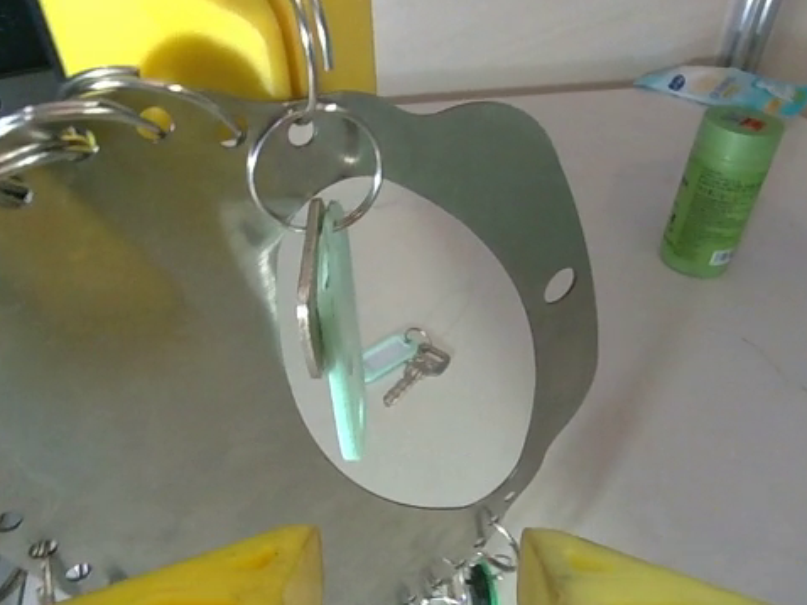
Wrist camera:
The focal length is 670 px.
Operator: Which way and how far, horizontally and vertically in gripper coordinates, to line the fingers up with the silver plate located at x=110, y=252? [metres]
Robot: 0.042 metres left; 0.041 metres up.
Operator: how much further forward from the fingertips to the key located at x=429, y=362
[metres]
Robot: Around 0.268 metres.
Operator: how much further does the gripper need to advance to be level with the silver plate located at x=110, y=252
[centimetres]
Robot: Around 1.4 centimetres.
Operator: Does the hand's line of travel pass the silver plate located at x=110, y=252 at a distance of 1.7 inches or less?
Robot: No.
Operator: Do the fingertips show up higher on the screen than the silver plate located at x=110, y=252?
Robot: No.
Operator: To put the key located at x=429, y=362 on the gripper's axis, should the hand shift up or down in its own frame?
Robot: Down.
